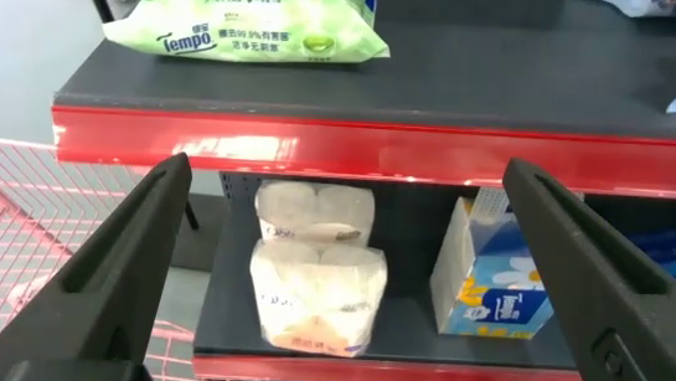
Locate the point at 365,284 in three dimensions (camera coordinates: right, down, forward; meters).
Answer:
(0.031, 0.110, 0.472)

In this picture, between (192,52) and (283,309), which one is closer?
(192,52)

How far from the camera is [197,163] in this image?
0.896 ft

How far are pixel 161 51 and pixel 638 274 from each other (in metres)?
0.306

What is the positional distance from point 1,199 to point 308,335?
0.587 m

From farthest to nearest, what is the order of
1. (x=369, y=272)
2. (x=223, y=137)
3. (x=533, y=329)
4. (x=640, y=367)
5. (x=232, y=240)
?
(x=232, y=240)
(x=533, y=329)
(x=369, y=272)
(x=223, y=137)
(x=640, y=367)

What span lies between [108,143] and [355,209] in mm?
327

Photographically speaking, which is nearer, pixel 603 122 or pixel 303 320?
pixel 603 122

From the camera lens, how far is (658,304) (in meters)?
0.078

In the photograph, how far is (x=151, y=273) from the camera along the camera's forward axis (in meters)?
0.095

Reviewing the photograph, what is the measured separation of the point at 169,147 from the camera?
270 millimetres

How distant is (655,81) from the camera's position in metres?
0.307

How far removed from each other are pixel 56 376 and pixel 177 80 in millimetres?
262

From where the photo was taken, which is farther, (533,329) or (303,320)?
(533,329)

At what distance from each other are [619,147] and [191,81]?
0.289 meters

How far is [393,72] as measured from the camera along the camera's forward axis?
0.300 m

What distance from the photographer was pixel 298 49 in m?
0.282

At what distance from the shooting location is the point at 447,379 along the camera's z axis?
0.584 m

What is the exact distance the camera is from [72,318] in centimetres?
6.9

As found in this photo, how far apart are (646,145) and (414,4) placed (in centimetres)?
22.5

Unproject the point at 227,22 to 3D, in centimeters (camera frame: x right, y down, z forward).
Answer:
(-7.7, -11.6, 27.5)

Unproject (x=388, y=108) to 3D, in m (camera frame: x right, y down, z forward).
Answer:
(0.033, -0.054, 0.269)

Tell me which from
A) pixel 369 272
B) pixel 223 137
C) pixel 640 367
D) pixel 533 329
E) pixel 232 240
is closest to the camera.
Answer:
pixel 640 367
